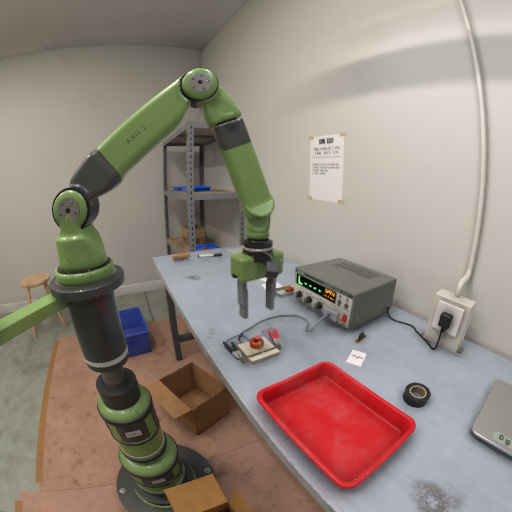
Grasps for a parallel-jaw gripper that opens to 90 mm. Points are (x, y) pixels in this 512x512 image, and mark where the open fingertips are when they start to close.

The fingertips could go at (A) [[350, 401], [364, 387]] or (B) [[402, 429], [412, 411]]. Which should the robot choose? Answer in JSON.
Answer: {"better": "A", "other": "off_balance"}

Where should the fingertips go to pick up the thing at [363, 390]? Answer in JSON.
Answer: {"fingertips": [[284, 454], [306, 442]]}

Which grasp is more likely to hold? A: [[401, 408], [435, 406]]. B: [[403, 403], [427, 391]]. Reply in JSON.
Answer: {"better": "B", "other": "slips"}

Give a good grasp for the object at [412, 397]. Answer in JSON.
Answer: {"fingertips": [[400, 390], [431, 403]]}

